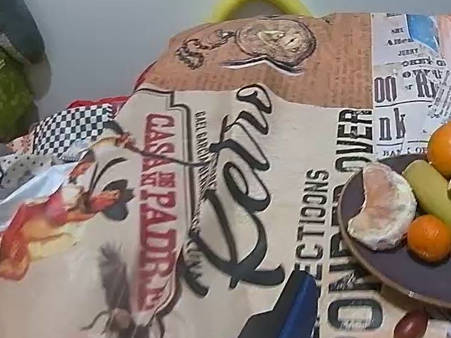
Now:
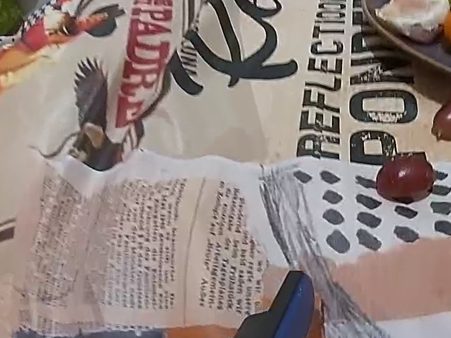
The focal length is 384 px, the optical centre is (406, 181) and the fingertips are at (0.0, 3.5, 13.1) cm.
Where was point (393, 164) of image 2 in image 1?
out of view
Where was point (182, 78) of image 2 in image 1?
[191, 280]
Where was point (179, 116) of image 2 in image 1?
[191, 318]
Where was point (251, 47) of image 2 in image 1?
[245, 248]
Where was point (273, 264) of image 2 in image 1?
out of view
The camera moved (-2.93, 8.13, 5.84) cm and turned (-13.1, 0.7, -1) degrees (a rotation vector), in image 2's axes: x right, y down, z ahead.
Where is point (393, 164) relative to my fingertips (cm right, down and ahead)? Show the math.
Same point in image 1: out of view, so can't triangulate
Depth ≈ 18.8 cm
Right of the camera = (x − centre x) × depth / focal length = (393 − 406) × 18.8 / 384 = -0.6 cm
Down from the camera = (y − centre y) × depth / focal length = (164 − 181) × 18.8 / 384 = -0.8 cm
From the fingertips = (right, down, depth) − fingertips = (-0.6, -0.8, 18.8) − (0.0, 3.5, 13.1) = (-0.6, -4.3, 5.7) cm
Between the fingers? no
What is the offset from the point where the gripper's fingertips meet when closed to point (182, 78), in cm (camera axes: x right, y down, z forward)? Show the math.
Same point in image 1: (191, 280)
Lens distortion: too large to triangulate
Depth ≈ 20.9 cm
Right of the camera ≈ -14.3 cm
Down from the camera ≈ -6.6 cm
From the fingertips = (right, down, depth) − fingertips = (-14.3, -6.6, 20.9) − (0.0, 3.5, 13.1) = (-14.3, -10.1, 7.8) cm
Between the fingers? no
